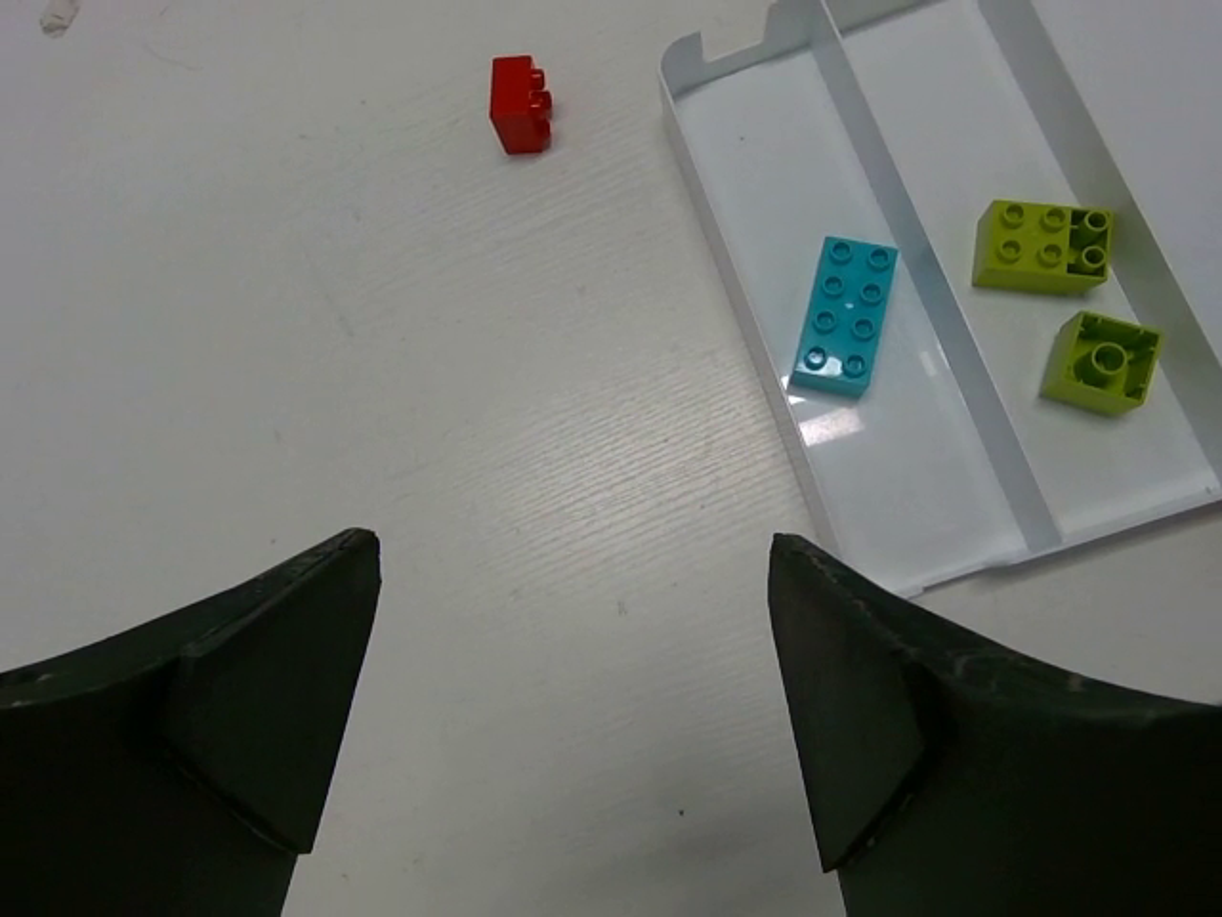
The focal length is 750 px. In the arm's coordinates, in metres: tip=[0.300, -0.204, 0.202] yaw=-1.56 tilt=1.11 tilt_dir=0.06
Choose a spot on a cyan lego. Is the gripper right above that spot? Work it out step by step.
Cyan lego: at (848, 316)
Going straight down, the gripper lands at: (636, 598)
Gap right in the picture ≈ 0.093 m
Gap up in the picture ≈ 0.116 m
Picture right, in the arm's axes = (cos(yaw), sin(yaw)) = (cos(-1.56), sin(-1.56)) = (0.011, -1.000)
Picture up, in the arm's axes = (-sin(yaw), cos(yaw)) = (1.000, 0.011)
Move = gap right * picture right + gap up * picture up = 0.093 * (0.011, -1.000) + 0.116 * (1.000, 0.011) = (0.117, -0.092) m
New position = tip + move = (0.300, -0.204) + (0.117, -0.092) = (0.417, -0.296) m
Length of the move = sqrt(0.117^2 + (-0.092)^2) = 0.149 m
Lined up (within 0.02 m)? 0.149 >= 0.02, so no
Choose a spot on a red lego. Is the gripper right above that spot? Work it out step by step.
Red lego: at (522, 104)
Going straight down, the gripper lands at: (636, 598)
Gap right in the picture ≈ -0.048 m
Gap up in the picture ≈ 0.226 m
Picture right, in the arm's axes = (cos(yaw), sin(yaw)) = (cos(-1.56), sin(-1.56)) = (0.011, -1.000)
Picture up, in the arm's axes = (-sin(yaw), cos(yaw)) = (1.000, 0.011)
Move = gap right * picture right + gap up * picture up = -0.048 * (0.011, -1.000) + 0.226 * (1.000, 0.011) = (0.225, 0.050) m
New position = tip + move = (0.300, -0.204) + (0.225, 0.050) = (0.525, -0.154) m
Length of the move = sqrt(0.225^2 + 0.050^2) = 0.230 m
Lined up (within 0.02 m)? 0.230 >= 0.02, so no
